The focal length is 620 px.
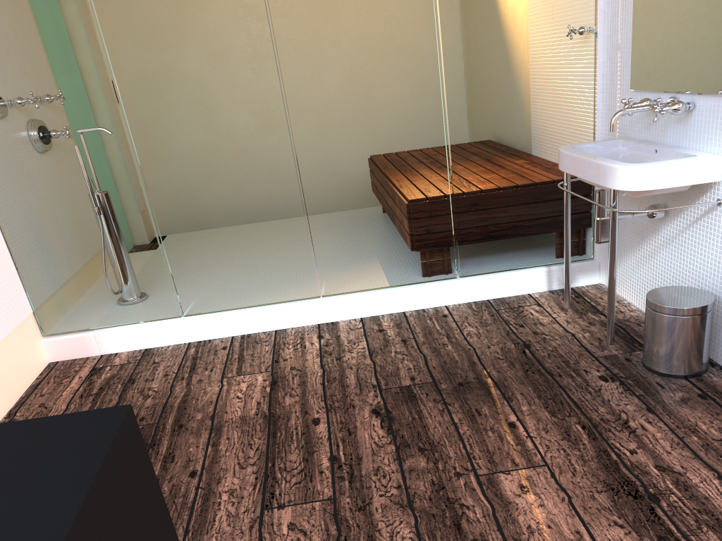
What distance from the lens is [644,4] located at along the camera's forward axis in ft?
7.74

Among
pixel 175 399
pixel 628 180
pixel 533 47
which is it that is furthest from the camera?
pixel 533 47

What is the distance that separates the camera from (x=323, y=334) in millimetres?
2962

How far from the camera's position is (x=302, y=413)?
2314 millimetres

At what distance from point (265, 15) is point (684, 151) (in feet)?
5.59

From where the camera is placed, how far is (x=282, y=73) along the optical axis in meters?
2.66

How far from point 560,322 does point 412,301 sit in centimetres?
71

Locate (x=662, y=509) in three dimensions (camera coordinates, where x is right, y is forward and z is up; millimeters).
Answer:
(795, 1648, -565)

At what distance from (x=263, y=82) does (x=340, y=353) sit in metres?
1.21

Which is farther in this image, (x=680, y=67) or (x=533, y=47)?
(x=533, y=47)

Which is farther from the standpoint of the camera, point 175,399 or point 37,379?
point 37,379

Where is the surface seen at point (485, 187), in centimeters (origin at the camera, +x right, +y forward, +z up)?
(58, 292, 50)

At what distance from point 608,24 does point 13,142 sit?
258 centimetres

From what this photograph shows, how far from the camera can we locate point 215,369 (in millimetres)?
2744

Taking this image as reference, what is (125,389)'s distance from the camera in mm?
2663

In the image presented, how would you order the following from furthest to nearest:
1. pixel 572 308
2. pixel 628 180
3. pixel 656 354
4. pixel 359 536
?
pixel 572 308 → pixel 656 354 → pixel 628 180 → pixel 359 536

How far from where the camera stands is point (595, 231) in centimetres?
245

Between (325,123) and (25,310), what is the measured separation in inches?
63.8

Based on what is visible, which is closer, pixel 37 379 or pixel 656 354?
pixel 656 354

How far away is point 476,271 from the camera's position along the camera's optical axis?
10.1 ft

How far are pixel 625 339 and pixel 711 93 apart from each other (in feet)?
3.23

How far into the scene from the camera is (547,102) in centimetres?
281

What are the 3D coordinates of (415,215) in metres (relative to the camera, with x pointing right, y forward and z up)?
(0.26, 2.94, 0.37)
